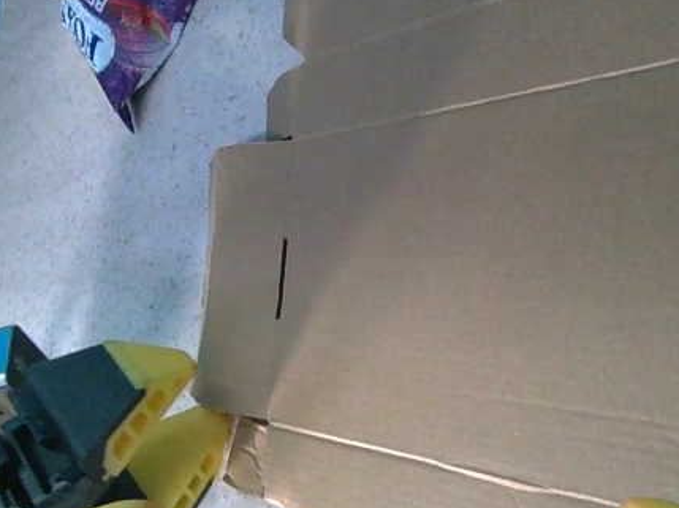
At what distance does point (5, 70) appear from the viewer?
0.681 m

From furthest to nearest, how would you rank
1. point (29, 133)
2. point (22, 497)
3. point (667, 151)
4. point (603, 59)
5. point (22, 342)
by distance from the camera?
point (29, 133), point (22, 342), point (22, 497), point (603, 59), point (667, 151)

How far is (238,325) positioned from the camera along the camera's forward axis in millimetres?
320

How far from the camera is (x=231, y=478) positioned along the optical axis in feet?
1.046

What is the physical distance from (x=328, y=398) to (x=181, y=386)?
0.069m

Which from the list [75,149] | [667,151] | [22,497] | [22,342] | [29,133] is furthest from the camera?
[29,133]

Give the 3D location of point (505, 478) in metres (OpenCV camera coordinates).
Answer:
(0.059, 0.080, 0.212)

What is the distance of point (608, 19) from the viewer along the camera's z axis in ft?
0.710

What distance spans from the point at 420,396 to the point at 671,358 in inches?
3.76

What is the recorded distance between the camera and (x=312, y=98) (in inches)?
12.54

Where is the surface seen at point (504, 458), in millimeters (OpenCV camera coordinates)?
(59, 73, 213)

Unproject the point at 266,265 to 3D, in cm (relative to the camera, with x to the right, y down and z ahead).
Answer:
(-3.6, 0.6, 31.3)

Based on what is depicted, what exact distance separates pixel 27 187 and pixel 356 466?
0.469 meters

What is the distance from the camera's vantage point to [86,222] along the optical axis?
49.3cm

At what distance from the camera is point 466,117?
0.250 metres

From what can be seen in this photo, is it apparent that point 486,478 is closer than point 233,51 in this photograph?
Yes

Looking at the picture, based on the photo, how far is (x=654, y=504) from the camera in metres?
0.080

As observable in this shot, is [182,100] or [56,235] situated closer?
[182,100]

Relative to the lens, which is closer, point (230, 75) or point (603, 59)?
point (603, 59)

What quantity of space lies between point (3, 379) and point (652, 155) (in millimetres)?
298

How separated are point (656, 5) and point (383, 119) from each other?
11.6cm

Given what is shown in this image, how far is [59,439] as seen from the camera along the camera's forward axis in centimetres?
25.1

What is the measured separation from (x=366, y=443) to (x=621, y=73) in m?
0.171
